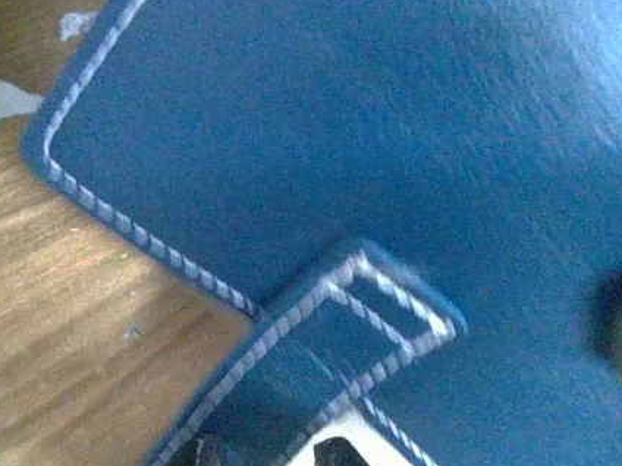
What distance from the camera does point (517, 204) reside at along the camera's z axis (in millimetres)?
75

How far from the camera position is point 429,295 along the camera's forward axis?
0.271 feet

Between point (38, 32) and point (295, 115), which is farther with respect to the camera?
point (38, 32)

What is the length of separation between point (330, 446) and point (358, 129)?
4.9 cm

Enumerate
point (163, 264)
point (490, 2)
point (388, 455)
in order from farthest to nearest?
point (388, 455), point (163, 264), point (490, 2)

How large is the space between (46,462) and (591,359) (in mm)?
89

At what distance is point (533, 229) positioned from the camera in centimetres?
7.7

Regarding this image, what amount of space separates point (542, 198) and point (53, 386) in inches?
3.18

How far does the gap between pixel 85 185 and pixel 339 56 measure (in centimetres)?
3.9

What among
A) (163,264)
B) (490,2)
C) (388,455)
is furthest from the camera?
(388,455)

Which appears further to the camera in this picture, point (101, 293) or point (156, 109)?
point (101, 293)

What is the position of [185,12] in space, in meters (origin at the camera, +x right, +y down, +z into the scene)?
(-0.015, -0.026, 0.068)

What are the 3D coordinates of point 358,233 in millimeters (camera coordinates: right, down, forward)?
(6, 0, 80)

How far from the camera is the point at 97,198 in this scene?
0.081 metres

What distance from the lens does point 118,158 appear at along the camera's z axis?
0.256 feet

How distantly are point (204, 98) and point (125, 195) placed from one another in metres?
0.019

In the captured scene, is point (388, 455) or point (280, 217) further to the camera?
point (388, 455)

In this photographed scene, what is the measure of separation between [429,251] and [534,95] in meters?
0.023

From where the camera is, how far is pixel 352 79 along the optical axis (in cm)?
7.0

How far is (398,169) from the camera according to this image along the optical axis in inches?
2.95

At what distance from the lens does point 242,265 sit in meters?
0.084

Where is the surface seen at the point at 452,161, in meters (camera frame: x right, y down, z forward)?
(0.017, -0.009, 0.074)

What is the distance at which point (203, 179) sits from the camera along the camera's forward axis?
79mm
